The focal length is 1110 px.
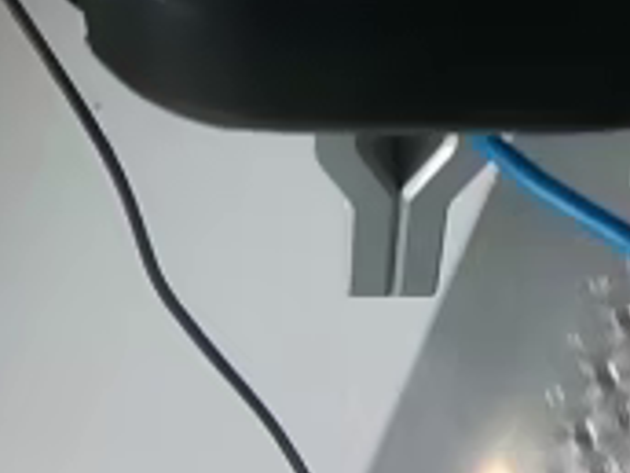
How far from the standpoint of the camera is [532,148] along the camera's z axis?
0.40 m

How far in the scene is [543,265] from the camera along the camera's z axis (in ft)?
1.21

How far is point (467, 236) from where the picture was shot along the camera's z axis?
38.7 centimetres

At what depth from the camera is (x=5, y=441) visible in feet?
2.49

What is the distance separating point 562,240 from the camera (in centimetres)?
37.1

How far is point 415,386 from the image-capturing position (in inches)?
14.50

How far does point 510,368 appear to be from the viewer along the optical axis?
358 millimetres

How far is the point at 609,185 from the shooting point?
14.74 inches
